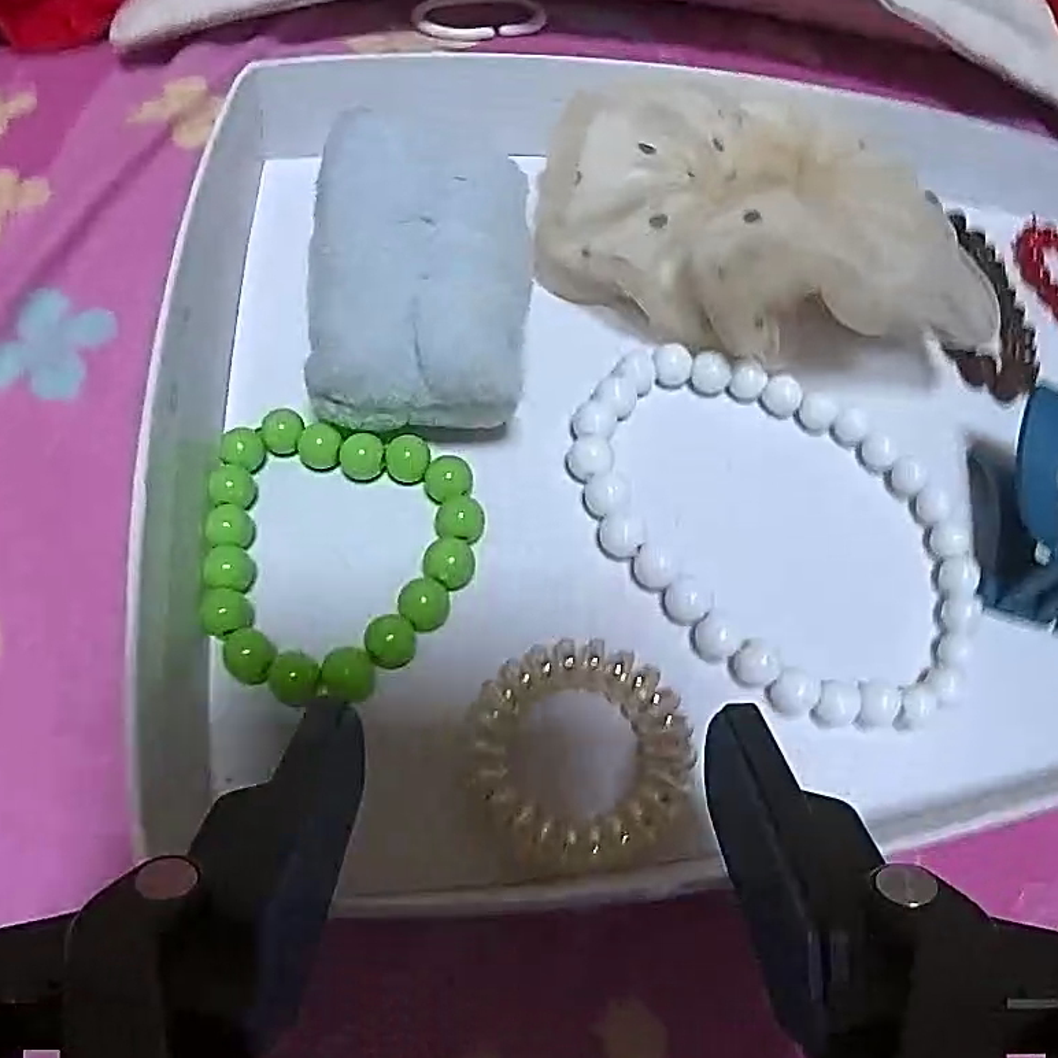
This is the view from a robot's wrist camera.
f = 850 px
<question>To get to the pale blue fluffy scrunchie, does the shallow white cardboard tray at (173, 502) need to travel up or down in the frame?</question>
<answer>Up</answer>
<question>Is the pale blue fluffy scrunchie over 9.6 cm wide? True or false?</question>
<answer>False</answer>
<question>To reach the shallow white cardboard tray at (173, 502), which way would the pale blue fluffy scrunchie need to slide across the image, right or left?</question>
<answer>Left</answer>
